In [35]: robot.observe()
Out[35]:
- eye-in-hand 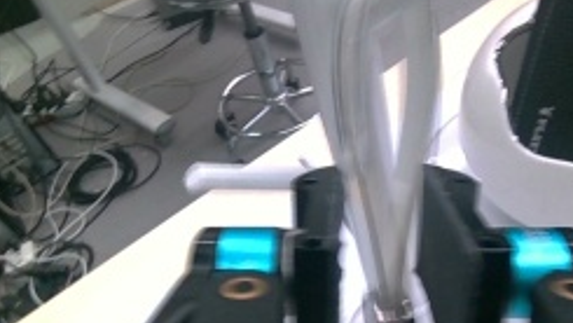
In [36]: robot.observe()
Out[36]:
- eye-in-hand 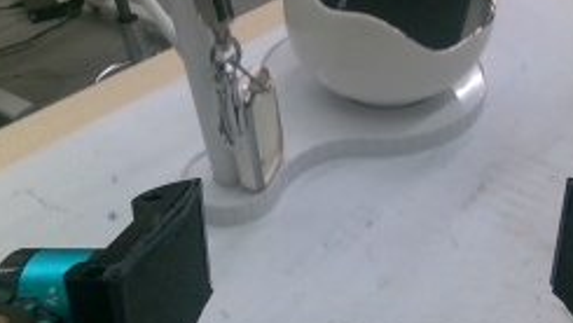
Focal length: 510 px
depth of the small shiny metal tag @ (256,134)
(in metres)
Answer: The range from the camera to the small shiny metal tag @ (256,134) is 0.278 m.
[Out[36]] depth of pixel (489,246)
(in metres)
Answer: From the lens, pixel (489,246) is about 0.265 m away.
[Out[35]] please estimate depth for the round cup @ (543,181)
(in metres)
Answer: From the lens, the round cup @ (543,181) is about 0.211 m away.
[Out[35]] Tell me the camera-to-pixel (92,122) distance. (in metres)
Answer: Pixel (92,122) appears at a camera distance of 1.659 m.
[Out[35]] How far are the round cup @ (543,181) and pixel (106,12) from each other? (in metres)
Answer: The round cup @ (543,181) and pixel (106,12) sit about 2.252 m from each other.
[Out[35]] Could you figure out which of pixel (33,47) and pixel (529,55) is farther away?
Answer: Checking pixel (33,47) against pixel (529,55), the farther from the camera turns out to be pixel (33,47).
